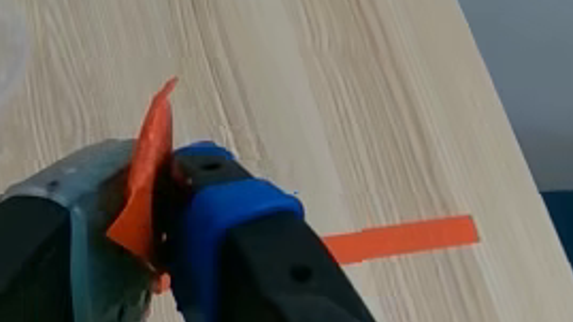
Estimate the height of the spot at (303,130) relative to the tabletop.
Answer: 0.0 cm
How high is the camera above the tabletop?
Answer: 44.9 cm
